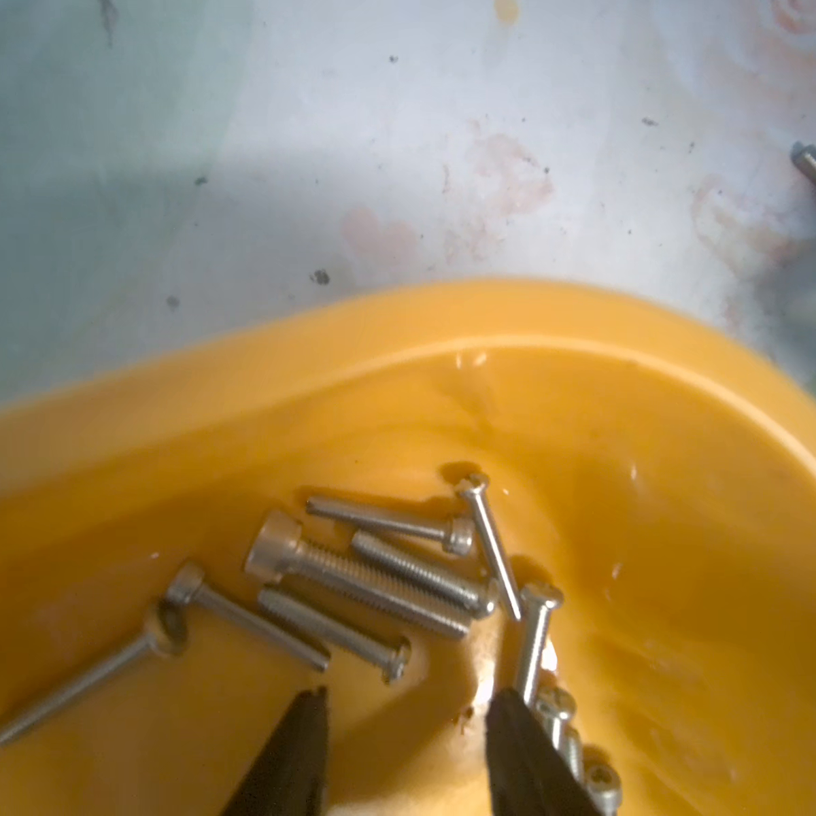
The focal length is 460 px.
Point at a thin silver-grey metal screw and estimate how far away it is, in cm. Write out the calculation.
Pixel: (386, 655)
Edge pixels: (274, 587), (405, 666)
Apparent size = sqrt((405 - 274)^2 + (666 - 587)^2) = 153 px
Actual size: about 3.1 cm
Distance from the camera = focal length * actual size / apparent size = 460 * 3.1 / 153 = 9.3 cm
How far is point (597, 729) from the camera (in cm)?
10.7
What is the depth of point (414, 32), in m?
0.097
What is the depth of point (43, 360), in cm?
8.6
